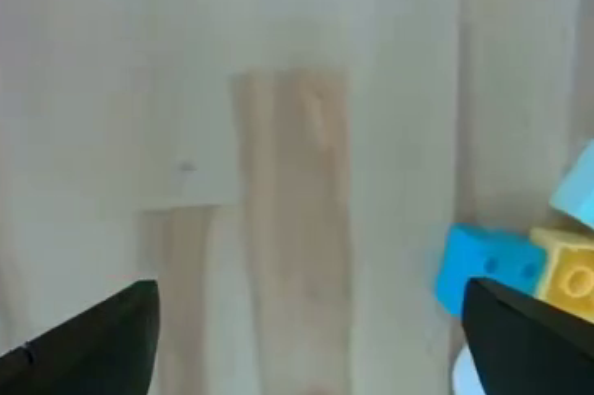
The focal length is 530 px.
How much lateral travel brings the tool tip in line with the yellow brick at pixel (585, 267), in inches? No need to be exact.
5 inches to the right
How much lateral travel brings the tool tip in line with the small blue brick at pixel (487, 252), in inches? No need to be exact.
3 inches to the right
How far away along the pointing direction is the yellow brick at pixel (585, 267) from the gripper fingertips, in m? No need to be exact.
about 0.09 meters
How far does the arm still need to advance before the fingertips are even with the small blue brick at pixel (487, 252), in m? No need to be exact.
about 0.09 meters
